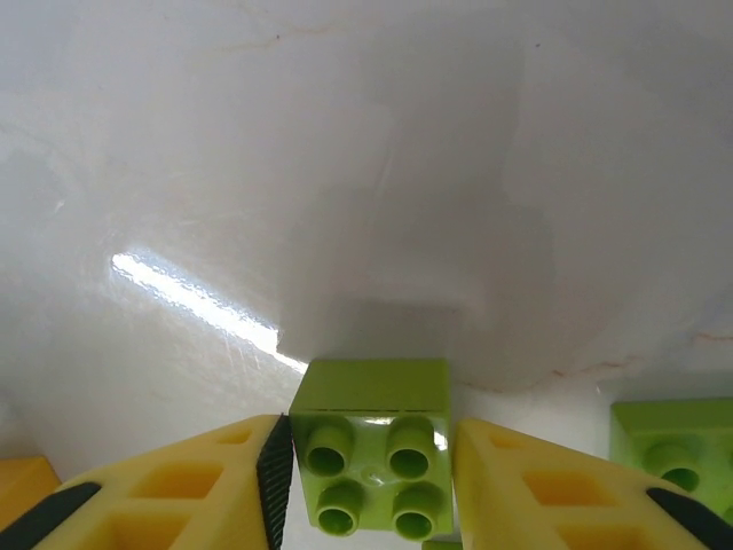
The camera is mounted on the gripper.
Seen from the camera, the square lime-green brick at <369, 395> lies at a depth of 0.092 m.
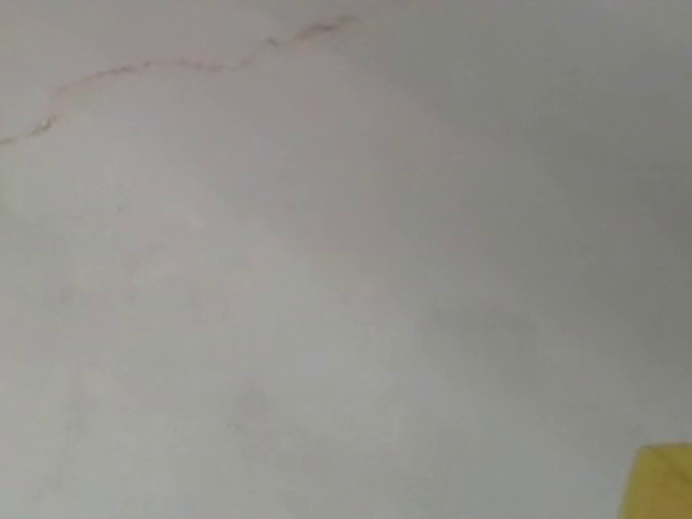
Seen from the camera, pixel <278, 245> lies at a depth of 0.196 m.
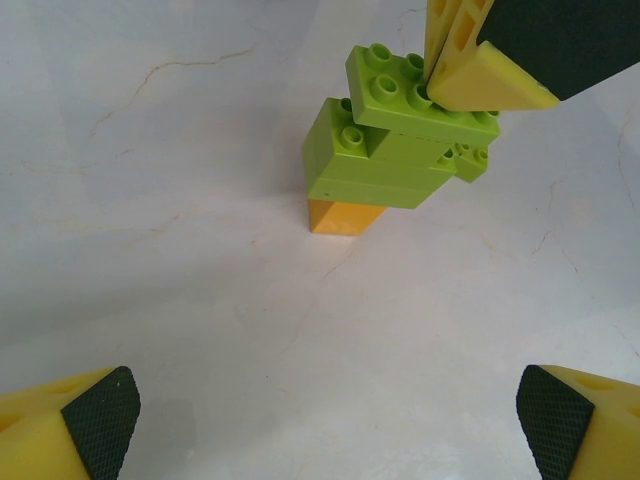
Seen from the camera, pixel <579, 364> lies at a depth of 0.264 m.
